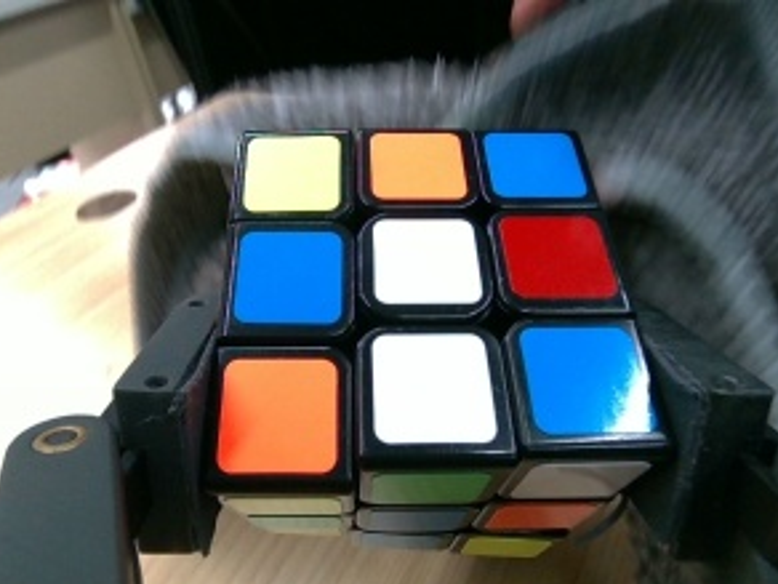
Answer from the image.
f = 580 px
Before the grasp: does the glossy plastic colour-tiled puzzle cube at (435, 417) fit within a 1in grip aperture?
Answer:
No
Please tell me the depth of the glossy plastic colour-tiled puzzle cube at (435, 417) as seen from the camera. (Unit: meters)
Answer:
0.076m, roughly.
